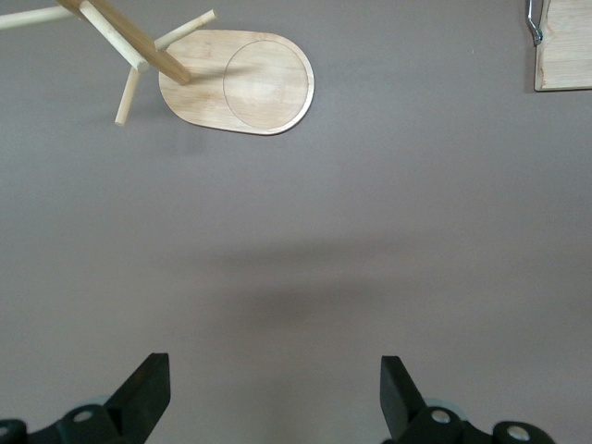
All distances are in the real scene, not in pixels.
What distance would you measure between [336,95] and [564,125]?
332mm

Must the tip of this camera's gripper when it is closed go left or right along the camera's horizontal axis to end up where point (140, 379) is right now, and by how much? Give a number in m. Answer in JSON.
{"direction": "left", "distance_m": 0.046}

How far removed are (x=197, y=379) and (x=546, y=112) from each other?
66.9 centimetres

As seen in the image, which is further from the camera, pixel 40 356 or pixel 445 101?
pixel 40 356

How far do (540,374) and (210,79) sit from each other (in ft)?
2.247

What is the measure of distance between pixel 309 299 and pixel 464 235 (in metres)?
0.255

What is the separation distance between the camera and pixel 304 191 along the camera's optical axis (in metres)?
0.532

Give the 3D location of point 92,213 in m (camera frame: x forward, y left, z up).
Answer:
(0.542, 0.315, 0.019)

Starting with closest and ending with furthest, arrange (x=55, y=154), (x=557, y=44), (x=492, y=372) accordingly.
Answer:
(x=557, y=44)
(x=55, y=154)
(x=492, y=372)

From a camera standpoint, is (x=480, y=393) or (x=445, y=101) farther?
(x=480, y=393)

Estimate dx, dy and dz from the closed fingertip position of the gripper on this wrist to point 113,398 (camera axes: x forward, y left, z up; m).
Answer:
(-0.050, 0.049, 0.007)

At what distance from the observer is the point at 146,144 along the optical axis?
0.525 m

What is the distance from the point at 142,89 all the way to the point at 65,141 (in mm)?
142

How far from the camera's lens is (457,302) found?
555 mm

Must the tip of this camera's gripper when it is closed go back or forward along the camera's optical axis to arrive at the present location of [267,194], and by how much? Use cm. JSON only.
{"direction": "forward", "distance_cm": 36.9}

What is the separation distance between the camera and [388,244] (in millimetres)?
543

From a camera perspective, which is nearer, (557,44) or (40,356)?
(557,44)

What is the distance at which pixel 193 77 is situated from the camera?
1.649ft

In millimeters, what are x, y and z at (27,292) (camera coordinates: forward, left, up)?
(563, 430, -106)

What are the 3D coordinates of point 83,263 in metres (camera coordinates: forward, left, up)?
(0.554, 0.335, -0.058)

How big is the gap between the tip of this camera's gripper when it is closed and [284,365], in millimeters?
443

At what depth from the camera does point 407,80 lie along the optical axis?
505 millimetres

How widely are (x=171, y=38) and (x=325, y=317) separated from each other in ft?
1.404

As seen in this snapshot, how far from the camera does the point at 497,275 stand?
1.797 ft

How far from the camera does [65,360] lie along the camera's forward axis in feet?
1.905

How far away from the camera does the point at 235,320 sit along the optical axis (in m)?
0.565

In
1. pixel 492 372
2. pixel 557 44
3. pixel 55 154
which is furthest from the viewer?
pixel 492 372
